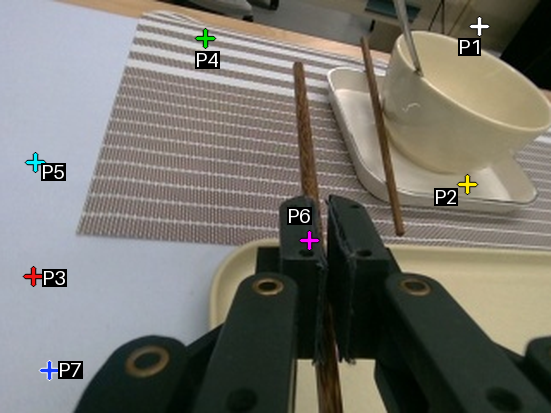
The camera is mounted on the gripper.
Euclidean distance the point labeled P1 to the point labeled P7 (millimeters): 1753
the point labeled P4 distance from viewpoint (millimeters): 332
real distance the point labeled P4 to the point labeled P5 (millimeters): 198
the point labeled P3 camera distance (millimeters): 157
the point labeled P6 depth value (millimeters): 83
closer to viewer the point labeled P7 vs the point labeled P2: point labeled P7
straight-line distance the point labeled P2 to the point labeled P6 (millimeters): 246
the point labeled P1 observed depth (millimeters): 1440
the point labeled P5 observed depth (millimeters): 195
